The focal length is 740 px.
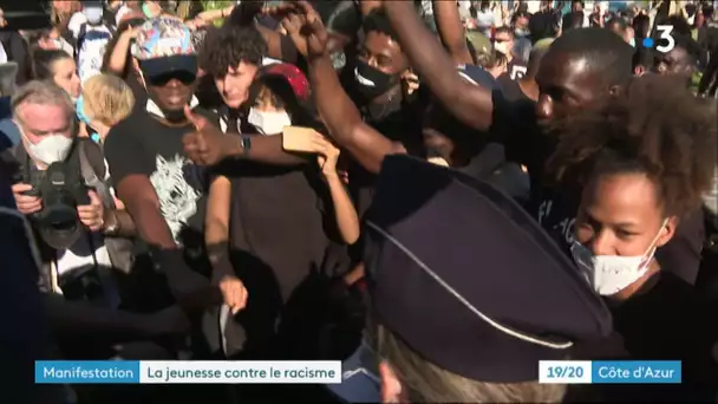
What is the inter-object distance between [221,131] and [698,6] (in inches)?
58.4

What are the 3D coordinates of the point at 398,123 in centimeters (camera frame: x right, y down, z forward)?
(9, -18, 172)

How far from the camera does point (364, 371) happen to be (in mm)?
1508

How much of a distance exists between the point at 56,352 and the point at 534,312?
117 centimetres

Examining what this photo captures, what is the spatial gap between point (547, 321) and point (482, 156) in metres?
0.65

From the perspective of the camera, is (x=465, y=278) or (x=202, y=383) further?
(x=202, y=383)

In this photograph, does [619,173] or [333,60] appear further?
[333,60]

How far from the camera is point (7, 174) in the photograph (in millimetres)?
1657

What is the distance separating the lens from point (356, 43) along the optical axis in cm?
172

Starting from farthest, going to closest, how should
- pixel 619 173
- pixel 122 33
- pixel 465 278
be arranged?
1. pixel 122 33
2. pixel 619 173
3. pixel 465 278

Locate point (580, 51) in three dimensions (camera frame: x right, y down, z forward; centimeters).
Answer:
(45, -31, 149)

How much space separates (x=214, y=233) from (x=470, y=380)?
1002 mm

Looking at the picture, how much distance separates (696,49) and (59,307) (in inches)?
72.7

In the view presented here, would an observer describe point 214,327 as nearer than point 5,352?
No

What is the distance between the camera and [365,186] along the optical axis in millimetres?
1689

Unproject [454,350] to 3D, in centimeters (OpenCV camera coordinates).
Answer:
(13, 20, 99)

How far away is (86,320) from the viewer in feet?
5.94

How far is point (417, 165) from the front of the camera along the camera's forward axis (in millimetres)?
1085

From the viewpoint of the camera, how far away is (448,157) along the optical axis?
1624 millimetres

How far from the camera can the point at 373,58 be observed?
1.72m

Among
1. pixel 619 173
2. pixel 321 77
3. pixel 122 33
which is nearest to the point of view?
pixel 619 173

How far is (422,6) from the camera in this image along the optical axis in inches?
66.0

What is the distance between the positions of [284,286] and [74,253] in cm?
53
